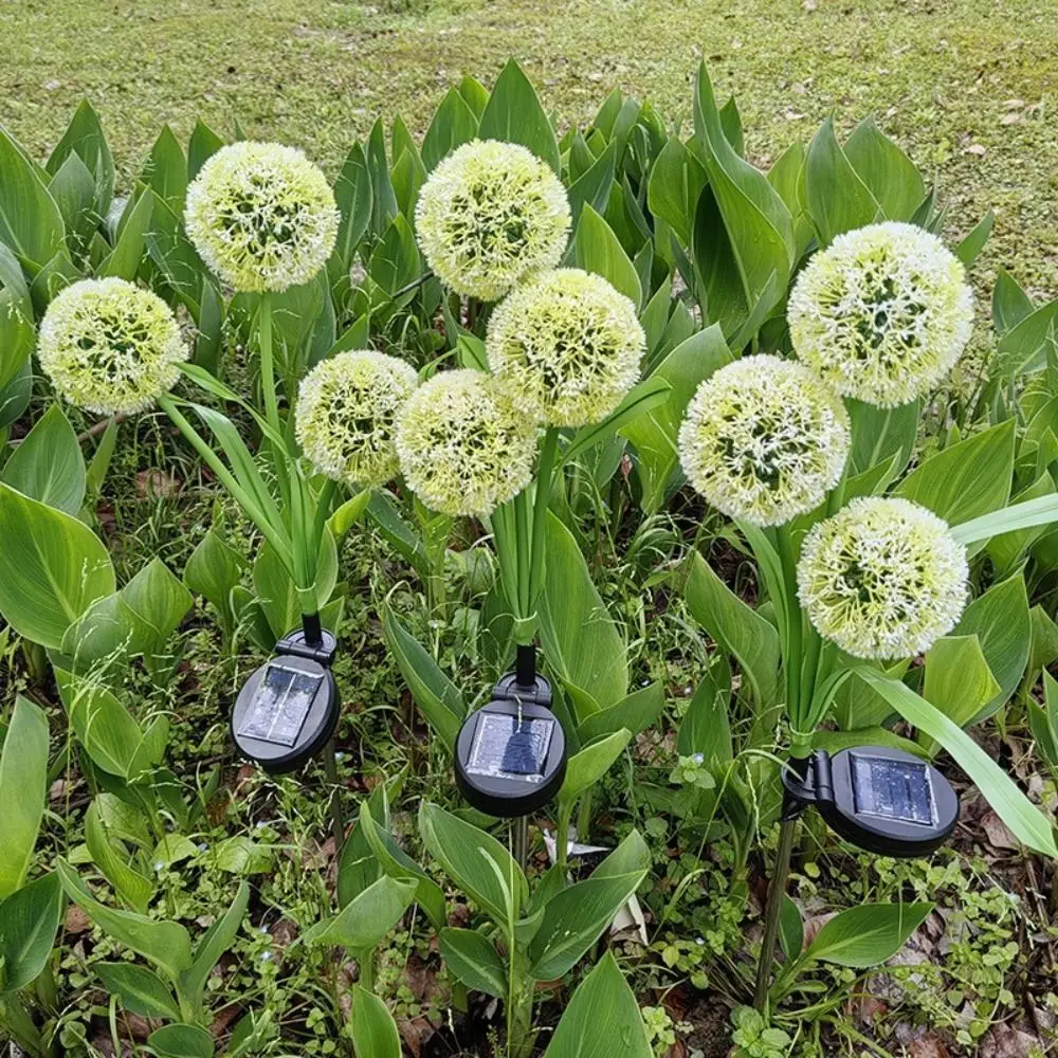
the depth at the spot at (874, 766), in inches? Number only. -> 39.6
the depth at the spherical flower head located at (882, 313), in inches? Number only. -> 32.7
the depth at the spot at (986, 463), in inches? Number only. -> 49.1
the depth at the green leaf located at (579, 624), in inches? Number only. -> 45.7
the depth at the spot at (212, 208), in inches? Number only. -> 38.3
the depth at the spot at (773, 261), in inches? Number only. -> 57.7
